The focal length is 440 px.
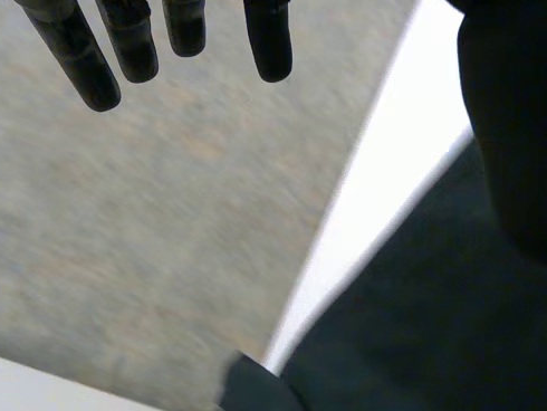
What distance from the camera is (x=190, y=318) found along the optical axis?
45.7 centimetres

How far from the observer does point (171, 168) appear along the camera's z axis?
17.93 inches

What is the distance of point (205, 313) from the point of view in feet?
1.507

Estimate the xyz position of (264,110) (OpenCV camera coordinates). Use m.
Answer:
(-0.010, -0.102, 0.469)

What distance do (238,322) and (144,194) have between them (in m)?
0.166

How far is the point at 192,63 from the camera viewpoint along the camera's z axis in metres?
0.457

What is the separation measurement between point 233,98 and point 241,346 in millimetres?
264

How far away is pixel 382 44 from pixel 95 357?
45.7cm

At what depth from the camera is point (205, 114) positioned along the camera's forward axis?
1.510 feet

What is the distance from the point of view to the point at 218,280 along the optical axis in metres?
0.462

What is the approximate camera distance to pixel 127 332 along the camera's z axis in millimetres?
447

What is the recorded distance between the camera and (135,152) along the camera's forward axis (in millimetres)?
448

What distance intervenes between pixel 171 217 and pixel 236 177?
0.080 metres

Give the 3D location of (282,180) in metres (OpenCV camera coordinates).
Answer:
(0.010, -0.027, 0.473)

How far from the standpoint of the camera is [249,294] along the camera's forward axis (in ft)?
1.531

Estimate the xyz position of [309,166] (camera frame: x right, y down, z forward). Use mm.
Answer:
(39, -42, 477)

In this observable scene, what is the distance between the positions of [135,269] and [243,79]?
0.228 metres

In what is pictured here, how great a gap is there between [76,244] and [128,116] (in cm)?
14.0
